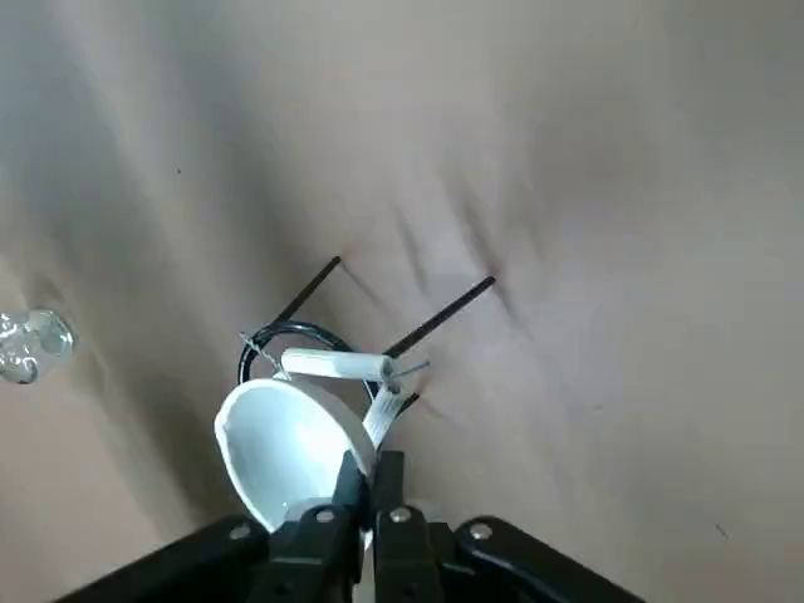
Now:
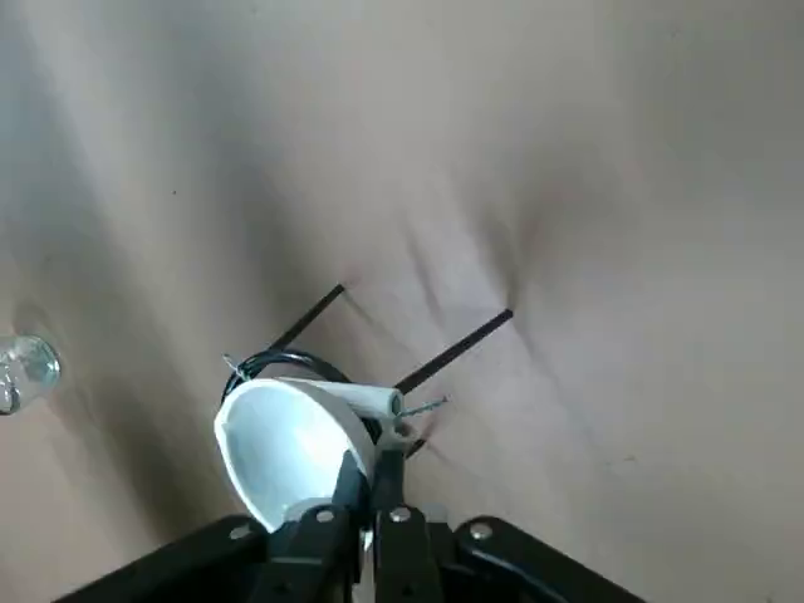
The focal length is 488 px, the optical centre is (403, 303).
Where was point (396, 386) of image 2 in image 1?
[388, 350]
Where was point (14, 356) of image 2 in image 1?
[29, 328]
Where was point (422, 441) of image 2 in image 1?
[416, 396]
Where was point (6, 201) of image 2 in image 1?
[12, 181]
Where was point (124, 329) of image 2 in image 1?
[134, 302]
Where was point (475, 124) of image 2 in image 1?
[456, 105]
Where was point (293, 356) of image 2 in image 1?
[298, 326]
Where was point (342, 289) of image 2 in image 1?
[339, 260]
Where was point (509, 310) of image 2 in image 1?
[492, 277]
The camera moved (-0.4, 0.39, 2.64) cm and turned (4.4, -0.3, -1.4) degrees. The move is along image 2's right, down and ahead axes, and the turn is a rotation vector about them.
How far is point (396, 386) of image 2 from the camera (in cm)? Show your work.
Same point in image 1: (388, 350)
Lens distortion: small
With the camera's turn undone = (388, 350) rotated by (-4.4, 0.3, 1.4) degrees = (389, 388)
Disparity in x = 389 - 396 = -7 px, too small to triangulate
Depth by eye ≈ 31.8 cm
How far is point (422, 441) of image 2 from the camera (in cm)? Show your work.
Same point in image 1: (416, 396)
Lens distortion: small
With the camera's turn undone = (416, 396) rotated by (-4.4, 0.3, 1.4) degrees = (416, 436)
Disparity in x = 416 - 422 = -6 px, too small to triangulate
Depth by eye ≈ 31.0 cm
